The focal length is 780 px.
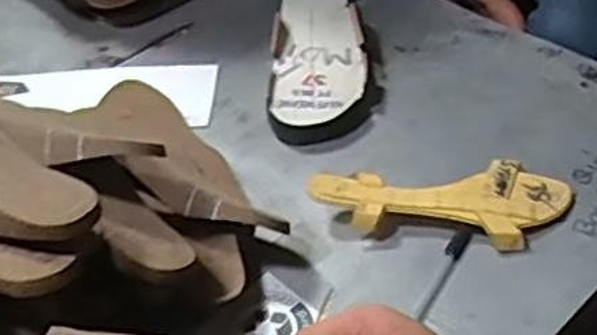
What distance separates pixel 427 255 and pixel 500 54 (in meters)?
0.290

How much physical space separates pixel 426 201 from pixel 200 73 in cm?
31.5

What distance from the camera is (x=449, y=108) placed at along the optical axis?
0.780m

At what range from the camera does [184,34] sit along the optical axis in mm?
912

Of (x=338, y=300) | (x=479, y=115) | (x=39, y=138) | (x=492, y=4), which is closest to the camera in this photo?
(x=39, y=138)

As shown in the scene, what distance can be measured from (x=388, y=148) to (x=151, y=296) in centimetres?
28.5

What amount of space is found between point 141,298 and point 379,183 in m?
0.225

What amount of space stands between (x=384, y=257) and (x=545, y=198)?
0.484 ft

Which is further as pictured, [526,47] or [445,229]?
[526,47]

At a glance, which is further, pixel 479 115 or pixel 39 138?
pixel 479 115

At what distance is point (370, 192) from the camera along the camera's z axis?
66.1 centimetres

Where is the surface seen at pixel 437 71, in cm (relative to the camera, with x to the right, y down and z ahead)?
(14.5, -10.0, 81.4)

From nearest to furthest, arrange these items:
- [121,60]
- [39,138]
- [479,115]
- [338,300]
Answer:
[39,138] < [338,300] < [479,115] < [121,60]

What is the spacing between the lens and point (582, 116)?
29.59 inches

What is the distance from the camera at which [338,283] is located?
63.6 centimetres

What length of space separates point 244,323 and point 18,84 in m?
0.420

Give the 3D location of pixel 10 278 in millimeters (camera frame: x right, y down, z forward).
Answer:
(-168, 65, 463)

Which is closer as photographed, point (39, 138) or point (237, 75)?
point (39, 138)

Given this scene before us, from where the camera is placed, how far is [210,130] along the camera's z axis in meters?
0.783

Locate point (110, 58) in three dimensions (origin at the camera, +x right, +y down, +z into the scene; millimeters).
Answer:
(-212, -123, 887)

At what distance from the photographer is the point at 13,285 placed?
1.507ft

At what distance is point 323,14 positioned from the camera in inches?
33.49

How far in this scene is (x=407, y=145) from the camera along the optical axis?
75.4 centimetres
